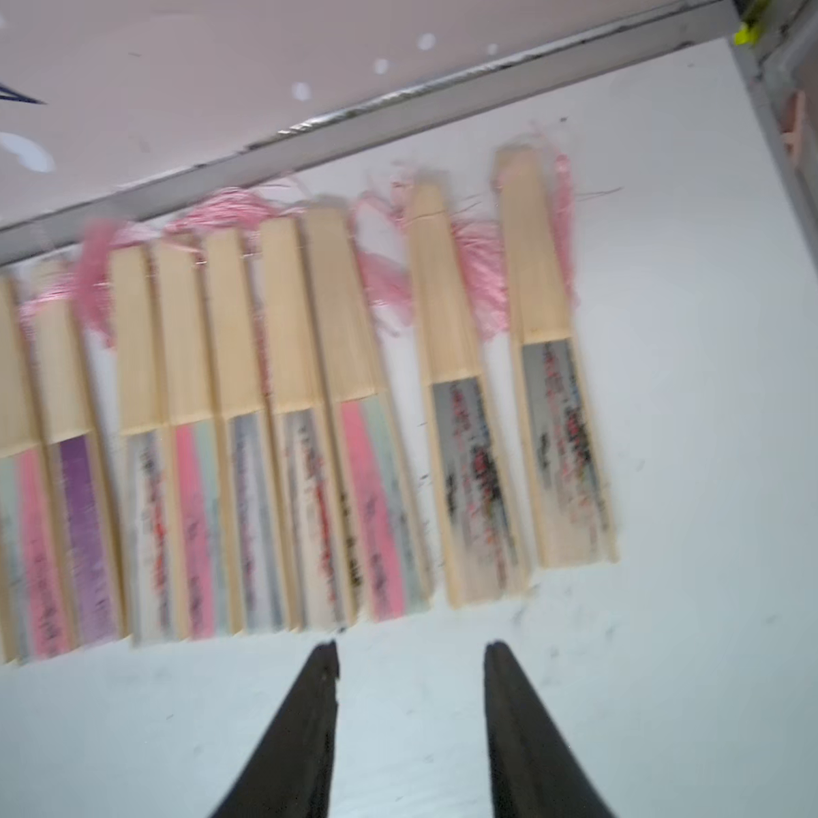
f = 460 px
how far do the fingers have to go forward to get to the back rail at column 395, row 103
=> roughly 27.5 cm
distance from fingertips to the fans at column 238, row 438?
=> roughly 18.1 cm
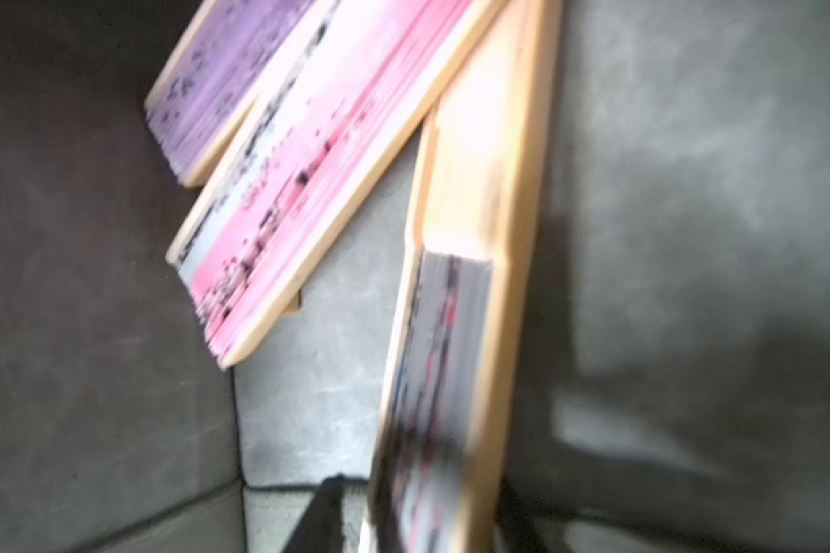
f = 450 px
how far do the fingers have to go forward to get to the purple fan at column 258, row 25
=> roughly 5.9 cm
distance from fingertips to the bamboo folding fan at column 458, row 347?
=> roughly 3.5 cm
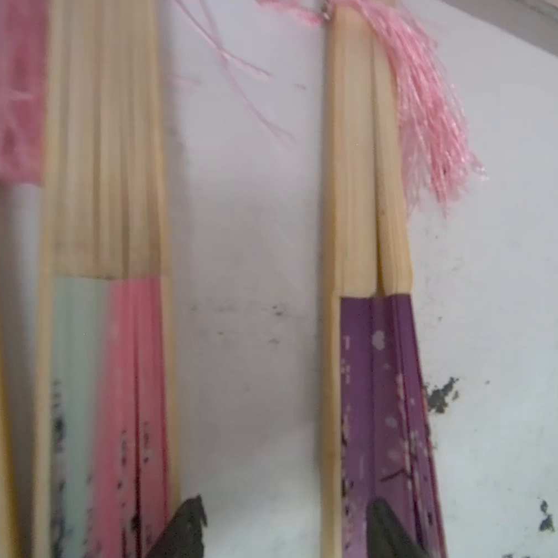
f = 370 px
how far do the fingers have to go forward to get to the purple fan at column 383, row 409
=> roughly 2.7 cm
distance from fingertips to the pink fan at column 124, row 393?
=> roughly 5.0 cm
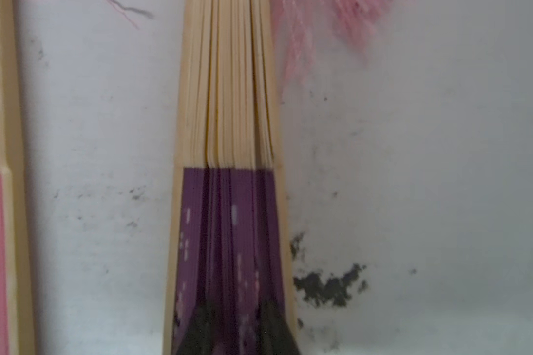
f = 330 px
how far do the fingers have to go forward to get to the purple fan at column 226, row 236
=> roughly 0.6 cm
